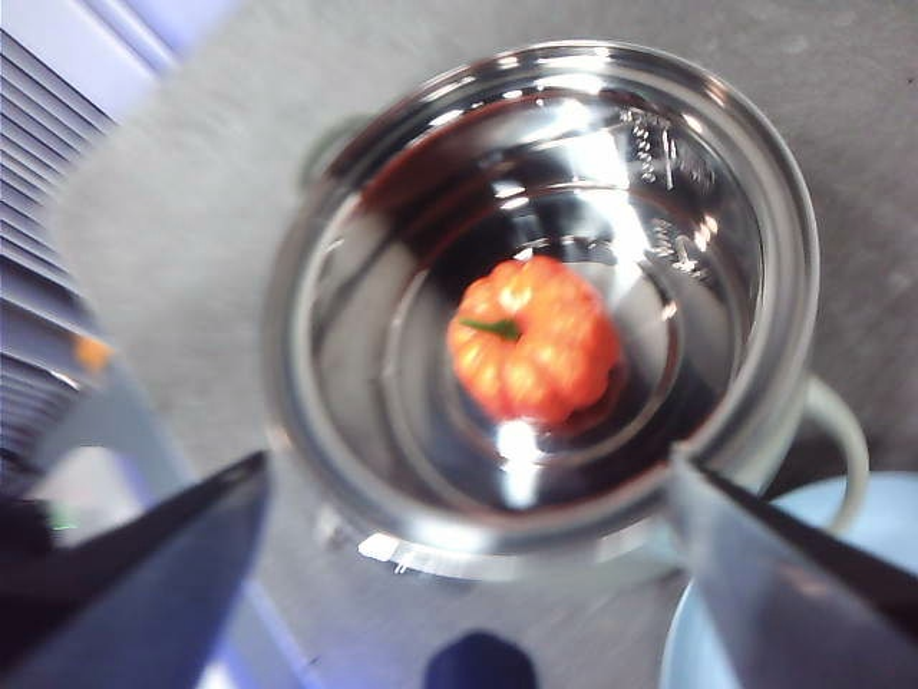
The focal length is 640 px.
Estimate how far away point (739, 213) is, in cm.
26.9
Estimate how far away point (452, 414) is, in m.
0.348
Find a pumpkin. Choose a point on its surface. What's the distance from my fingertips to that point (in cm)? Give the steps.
Where the fingertips would meet: at (469, 467), depth ~ 13.4 cm
Pumpkin: at (535, 340), depth ~ 28.9 cm
Forward = object depth - fingertip depth = 28.9 - 13.4 = 15.5 cm
Right of the fingertips ~ 2.9 cm
Down from the fingertips ~ -2.7 cm
Total distance = sqrt(forward**2 + right**2 + down**2) = sqrt(15.5**2 + 2.9**2 + (-2.7)**2) = 16.0 cm
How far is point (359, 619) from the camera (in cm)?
38.3
